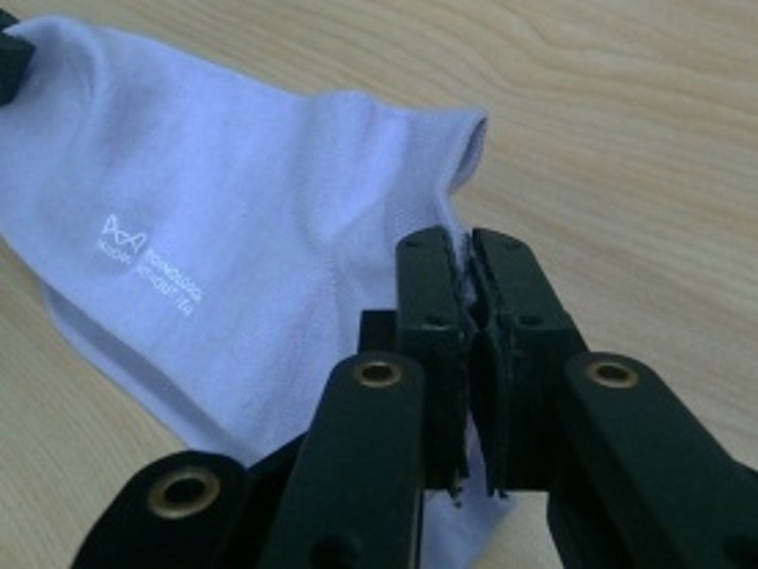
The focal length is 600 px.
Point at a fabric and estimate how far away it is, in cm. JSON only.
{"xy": [207, 199], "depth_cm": 15.8}
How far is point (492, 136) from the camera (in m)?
0.216
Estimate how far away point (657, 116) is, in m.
0.212
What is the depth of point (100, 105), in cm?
16.7
